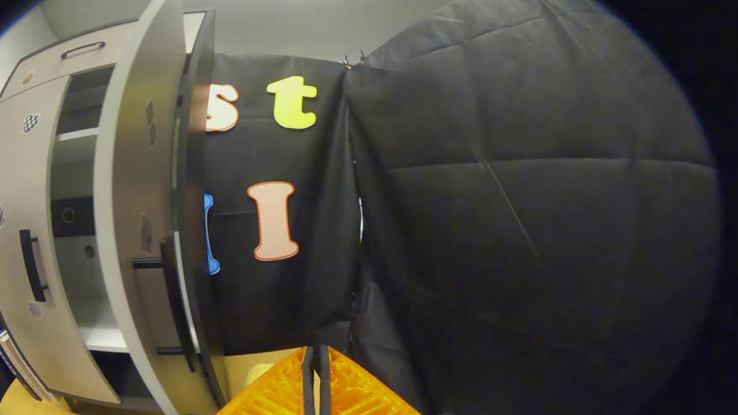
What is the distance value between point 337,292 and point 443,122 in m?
0.763

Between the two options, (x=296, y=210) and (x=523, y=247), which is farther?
(x=296, y=210)

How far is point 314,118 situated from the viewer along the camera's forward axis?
101.7cm

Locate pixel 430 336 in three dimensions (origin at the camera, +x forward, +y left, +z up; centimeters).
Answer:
(67.1, -19.2, -40.1)

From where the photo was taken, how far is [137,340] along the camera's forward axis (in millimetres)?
126

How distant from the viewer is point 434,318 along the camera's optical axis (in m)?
0.668

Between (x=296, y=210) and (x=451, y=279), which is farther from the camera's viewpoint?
(x=296, y=210)

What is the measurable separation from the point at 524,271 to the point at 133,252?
598mm

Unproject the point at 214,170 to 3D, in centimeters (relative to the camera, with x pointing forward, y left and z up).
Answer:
(78.4, 50.4, 15.4)

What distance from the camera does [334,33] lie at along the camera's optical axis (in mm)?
1097

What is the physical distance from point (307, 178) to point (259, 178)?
7.29 inches

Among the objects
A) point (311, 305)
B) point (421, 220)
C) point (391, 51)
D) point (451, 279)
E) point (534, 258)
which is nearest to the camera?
point (534, 258)

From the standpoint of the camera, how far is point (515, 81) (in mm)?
454

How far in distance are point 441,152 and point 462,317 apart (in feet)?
1.506

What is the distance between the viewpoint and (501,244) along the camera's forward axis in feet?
1.671

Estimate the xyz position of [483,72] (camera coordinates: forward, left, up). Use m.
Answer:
(0.519, -0.282, 0.359)

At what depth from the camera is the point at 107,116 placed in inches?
4.31

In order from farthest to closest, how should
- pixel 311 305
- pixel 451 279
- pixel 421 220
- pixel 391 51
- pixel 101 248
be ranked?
pixel 311 305, pixel 391 51, pixel 421 220, pixel 451 279, pixel 101 248

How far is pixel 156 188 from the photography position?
0.771ft

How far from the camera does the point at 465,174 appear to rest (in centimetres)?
59.4

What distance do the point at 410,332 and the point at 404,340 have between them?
6.7 cm

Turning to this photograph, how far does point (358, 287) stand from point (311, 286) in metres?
0.187

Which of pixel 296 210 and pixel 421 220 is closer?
pixel 421 220
